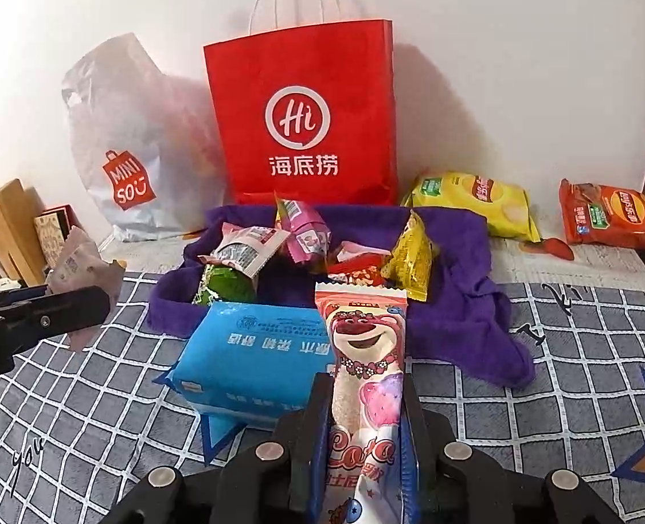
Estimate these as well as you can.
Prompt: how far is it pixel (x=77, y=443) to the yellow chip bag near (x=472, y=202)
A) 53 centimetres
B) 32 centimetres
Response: A)

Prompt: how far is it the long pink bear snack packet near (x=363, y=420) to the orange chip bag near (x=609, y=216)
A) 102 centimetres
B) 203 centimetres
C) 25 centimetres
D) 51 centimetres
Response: D)

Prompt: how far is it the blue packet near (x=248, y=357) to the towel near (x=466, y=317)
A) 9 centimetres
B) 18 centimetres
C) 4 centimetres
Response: B)

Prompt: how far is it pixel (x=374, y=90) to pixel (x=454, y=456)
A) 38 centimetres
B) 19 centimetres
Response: A)

